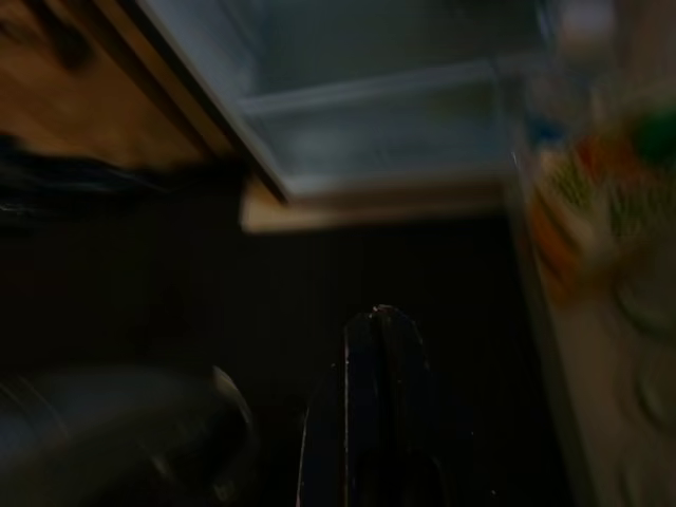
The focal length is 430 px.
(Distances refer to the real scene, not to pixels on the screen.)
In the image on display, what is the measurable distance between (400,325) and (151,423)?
335 millimetres

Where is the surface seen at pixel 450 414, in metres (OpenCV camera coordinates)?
(0.020, 0.030, 0.074)

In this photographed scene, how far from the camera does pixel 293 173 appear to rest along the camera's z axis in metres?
0.716

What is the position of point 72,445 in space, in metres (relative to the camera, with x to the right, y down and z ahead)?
(-0.180, 0.136, 0.283)

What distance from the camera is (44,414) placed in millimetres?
280

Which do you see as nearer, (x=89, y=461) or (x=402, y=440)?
(x=402, y=440)

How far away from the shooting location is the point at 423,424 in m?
0.069

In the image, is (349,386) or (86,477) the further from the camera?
(86,477)

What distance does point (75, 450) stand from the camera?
28.5 cm

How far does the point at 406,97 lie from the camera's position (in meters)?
0.563

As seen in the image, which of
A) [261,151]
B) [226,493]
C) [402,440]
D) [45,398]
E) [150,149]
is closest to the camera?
[402,440]

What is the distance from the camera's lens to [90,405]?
12.05 inches

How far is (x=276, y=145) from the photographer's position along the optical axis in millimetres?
668

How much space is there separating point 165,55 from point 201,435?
0.420 metres

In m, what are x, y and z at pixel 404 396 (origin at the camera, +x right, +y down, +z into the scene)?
(0.011, 0.026, 0.071)

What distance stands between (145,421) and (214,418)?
0.096 meters

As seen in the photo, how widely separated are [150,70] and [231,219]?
0.304m

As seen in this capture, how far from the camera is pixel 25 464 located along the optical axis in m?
0.259

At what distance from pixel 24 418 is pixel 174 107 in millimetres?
674

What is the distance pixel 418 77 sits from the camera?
50.9 cm

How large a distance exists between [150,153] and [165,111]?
15.7 cm

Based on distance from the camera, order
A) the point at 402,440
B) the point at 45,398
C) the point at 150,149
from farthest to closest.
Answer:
the point at 150,149 → the point at 45,398 → the point at 402,440

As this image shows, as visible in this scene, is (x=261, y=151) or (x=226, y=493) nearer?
(x=226, y=493)
